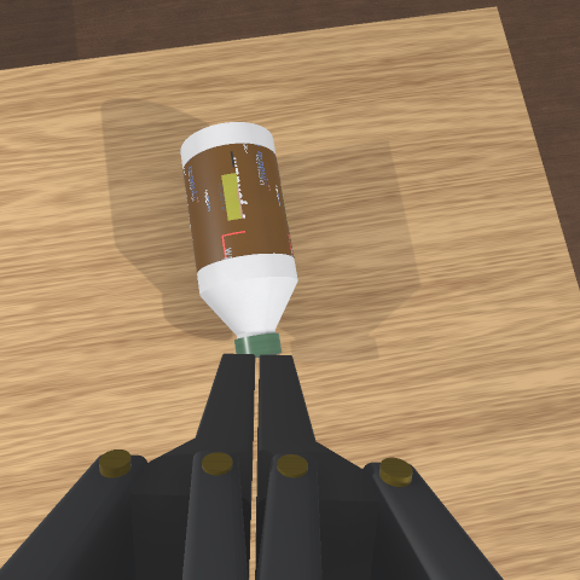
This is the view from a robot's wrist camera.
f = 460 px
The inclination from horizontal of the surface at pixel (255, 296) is 35 deg.
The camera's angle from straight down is 12 deg.
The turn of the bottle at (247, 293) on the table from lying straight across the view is 80 deg.
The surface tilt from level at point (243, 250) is 2 deg.
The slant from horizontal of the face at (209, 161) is 25 deg.
